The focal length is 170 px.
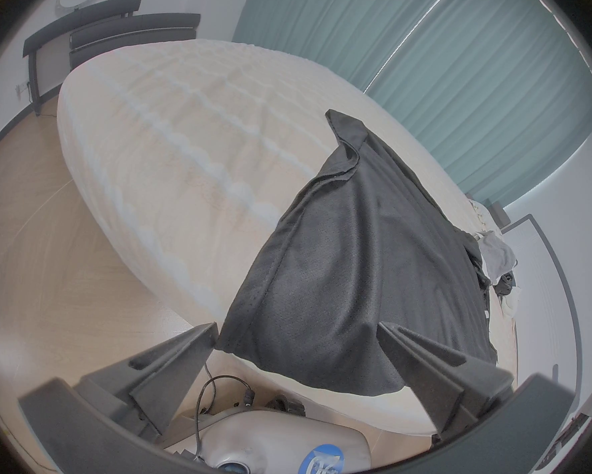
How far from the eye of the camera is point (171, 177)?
0.372 ft

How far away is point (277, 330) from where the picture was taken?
0.312ft

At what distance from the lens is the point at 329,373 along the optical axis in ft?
0.299

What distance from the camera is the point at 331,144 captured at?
0.233 meters

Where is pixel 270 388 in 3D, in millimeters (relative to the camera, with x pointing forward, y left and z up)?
(371, 68, -409)

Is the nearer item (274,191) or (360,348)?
(360,348)

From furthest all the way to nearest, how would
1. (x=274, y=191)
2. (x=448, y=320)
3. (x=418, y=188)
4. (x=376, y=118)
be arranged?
(x=376, y=118)
(x=418, y=188)
(x=448, y=320)
(x=274, y=191)

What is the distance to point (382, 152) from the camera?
287 mm

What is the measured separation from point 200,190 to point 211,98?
0.536 ft

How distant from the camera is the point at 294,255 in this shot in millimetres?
120

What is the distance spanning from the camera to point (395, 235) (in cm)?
19.0

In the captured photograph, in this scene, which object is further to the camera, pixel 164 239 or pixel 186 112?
pixel 186 112

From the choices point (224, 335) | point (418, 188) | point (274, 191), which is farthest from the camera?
point (418, 188)

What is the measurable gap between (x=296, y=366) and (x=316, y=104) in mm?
413

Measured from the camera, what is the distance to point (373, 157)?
0.263 meters

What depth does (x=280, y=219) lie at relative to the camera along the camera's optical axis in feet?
0.428

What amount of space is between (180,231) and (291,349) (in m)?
0.106

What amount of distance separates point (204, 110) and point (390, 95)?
167.9 centimetres

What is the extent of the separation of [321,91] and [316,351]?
22.29 inches

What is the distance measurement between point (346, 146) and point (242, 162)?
167 mm

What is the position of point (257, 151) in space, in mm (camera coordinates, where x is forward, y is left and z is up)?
(160, 38, 85)

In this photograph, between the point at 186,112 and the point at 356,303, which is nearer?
the point at 356,303

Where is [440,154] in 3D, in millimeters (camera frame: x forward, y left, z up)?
(1169, -1282, 742)
